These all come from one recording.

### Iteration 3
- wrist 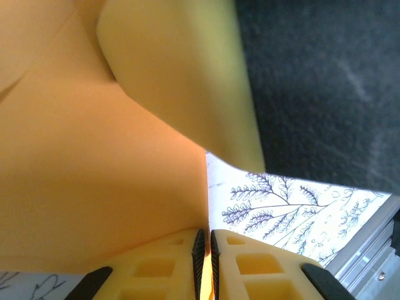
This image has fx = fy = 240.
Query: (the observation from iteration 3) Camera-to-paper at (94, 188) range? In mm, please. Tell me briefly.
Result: Roughly 67 millimeters.
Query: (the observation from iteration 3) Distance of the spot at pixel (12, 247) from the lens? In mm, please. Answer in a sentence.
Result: The spot at pixel (12, 247) sits about 60 millimeters away.

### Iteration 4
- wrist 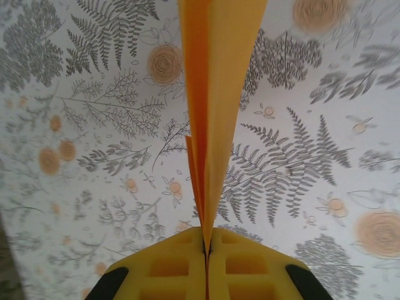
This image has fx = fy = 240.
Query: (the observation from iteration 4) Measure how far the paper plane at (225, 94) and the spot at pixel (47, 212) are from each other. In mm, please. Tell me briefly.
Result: Straight line: 362 millimeters.
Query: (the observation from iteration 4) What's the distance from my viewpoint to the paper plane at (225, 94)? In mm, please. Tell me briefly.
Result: Roughly 91 millimeters from the viewpoint.

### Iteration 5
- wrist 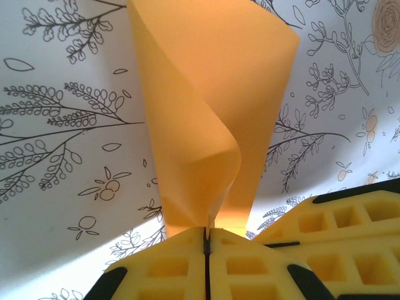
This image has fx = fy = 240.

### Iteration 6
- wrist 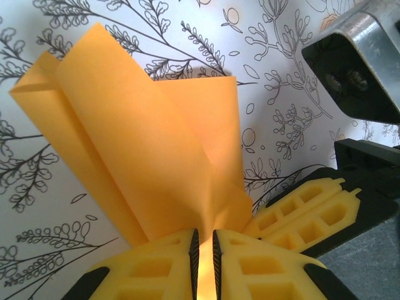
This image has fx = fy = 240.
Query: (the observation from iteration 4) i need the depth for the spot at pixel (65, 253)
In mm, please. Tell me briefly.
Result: Around 344 millimeters.
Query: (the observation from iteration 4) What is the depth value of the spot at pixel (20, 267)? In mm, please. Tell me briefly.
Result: About 387 millimeters from the camera.
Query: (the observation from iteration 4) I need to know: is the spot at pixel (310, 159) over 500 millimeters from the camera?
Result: no
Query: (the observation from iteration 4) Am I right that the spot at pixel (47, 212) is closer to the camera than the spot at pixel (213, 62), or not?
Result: no
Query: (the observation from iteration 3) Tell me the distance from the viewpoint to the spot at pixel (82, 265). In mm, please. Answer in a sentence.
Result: The depth is 71 millimeters.
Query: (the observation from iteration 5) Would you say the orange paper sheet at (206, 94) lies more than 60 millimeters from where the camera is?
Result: yes
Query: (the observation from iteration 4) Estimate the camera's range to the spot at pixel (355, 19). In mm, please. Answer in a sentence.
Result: That's 188 millimeters.
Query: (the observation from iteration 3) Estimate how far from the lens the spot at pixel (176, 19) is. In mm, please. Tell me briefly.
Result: Depth: 28 millimeters.
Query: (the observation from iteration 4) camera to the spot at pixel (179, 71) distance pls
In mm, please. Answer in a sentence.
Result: Its depth is about 246 millimeters.
